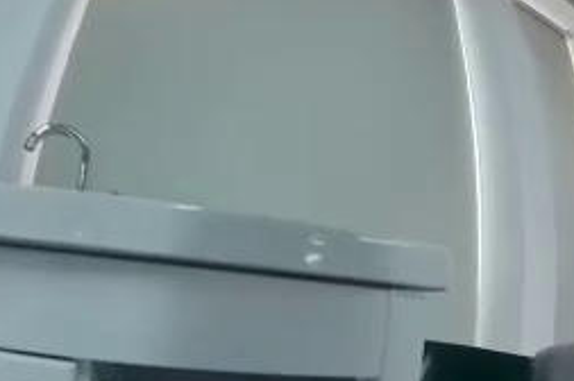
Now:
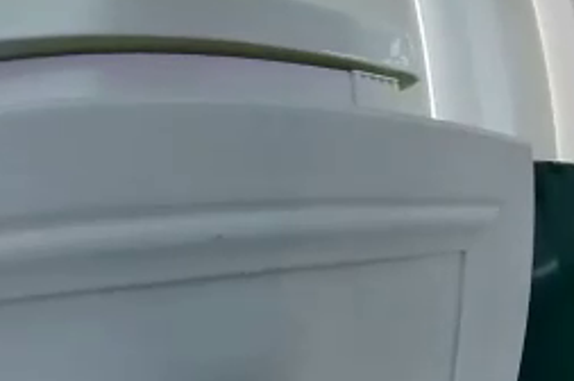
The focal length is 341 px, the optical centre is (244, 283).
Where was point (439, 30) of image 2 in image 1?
[483, 168]
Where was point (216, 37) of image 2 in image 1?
[272, 265]
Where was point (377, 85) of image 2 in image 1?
[409, 300]
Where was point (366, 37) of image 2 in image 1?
[404, 261]
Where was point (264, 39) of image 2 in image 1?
[310, 267]
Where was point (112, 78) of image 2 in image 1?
[187, 289]
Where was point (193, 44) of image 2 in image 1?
[254, 268]
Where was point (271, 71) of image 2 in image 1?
[312, 291]
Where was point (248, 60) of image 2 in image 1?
[295, 281]
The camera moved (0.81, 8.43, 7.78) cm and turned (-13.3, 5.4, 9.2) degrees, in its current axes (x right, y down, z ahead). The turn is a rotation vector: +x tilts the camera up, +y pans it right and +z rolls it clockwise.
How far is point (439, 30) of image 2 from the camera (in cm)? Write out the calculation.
Same point in image 1: (483, 168)
Lens distortion: too large to triangulate
Depth by eye ≈ 94.2 cm
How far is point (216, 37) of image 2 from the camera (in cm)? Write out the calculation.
Same point in image 1: (272, 265)
Lens distortion: too large to triangulate
Depth by eye ≈ 20.4 cm
